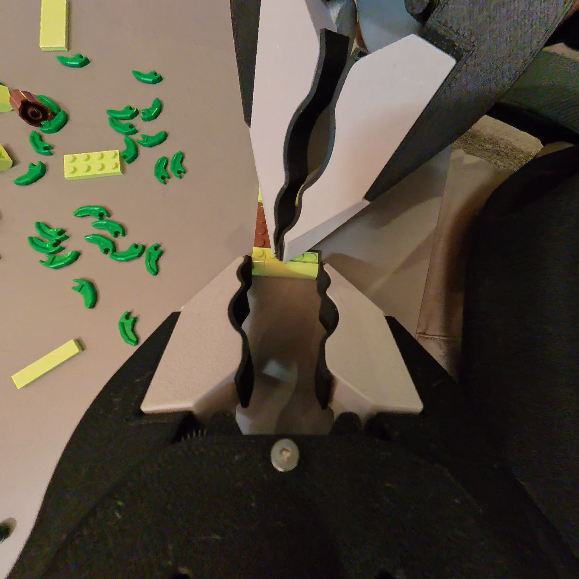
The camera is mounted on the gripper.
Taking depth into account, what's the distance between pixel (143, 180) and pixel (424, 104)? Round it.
Approximately 0.16 meters.
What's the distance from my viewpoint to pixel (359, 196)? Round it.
The depth is 0.09 meters.
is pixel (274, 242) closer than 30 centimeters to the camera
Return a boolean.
True
